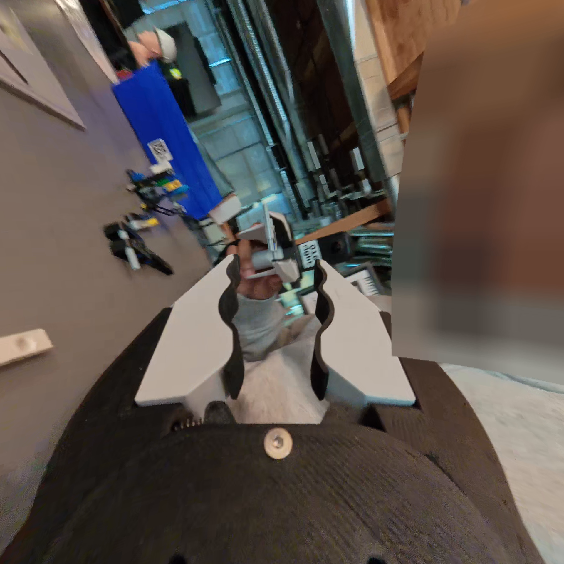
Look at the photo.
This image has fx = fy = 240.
Question: Find the distance between the bin located at <164, 143> and the camera. In inches, please. No need to be exact. Leave out the unit.
Answer: 19

Question: distance from camera to the surface at <263, 314>, in inches? No need to be exact. Leave out the unit.
Answer: 16

Question: Out of the surface at <375, 253> and the surface at <275, 420>, which one is the farther away?
Answer: surface at <375, 253>

Question: Looking at this photo, what's the depth of the surface at <315, 13>, in inches? No need to be exact. Leave out the unit.
Answer: 131

Question: How far is the surface at <522, 515> from where the picture was taken, in inches? No need to be exact. Leave out the unit.
Answer: 6

Question: Work out how far the surface at <58, 69> is from the camera's viewpoint. In inches, please. No need to be exact. Leave out the unit.
Answer: 10

